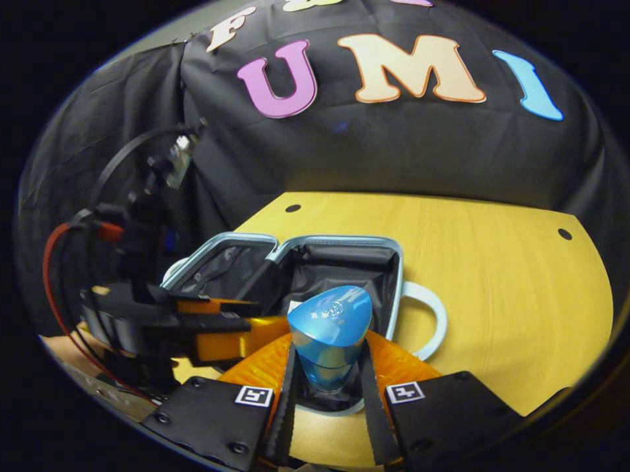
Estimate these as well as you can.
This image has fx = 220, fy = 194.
Give me the depth of the bottle at pixel (328, 337).
Answer:
about 8.2 cm
Give me the depth of the surface at (252, 366).
Answer:
about 8.9 cm
Give me the depth of the surface at (458, 136).
Answer:
about 41.8 cm
Give me the depth of the surface at (275, 273).
Answer:
about 37.7 cm
Give me the depth of the surface at (441, 124).
Answer:
about 42.0 cm
Give me the depth of the surface at (496, 280).
Answer:
about 27.9 cm
Based on this photo, what's the distance between the bottle at pixel (328, 337) and the surface at (252, 366)?
Answer:
about 5.1 cm
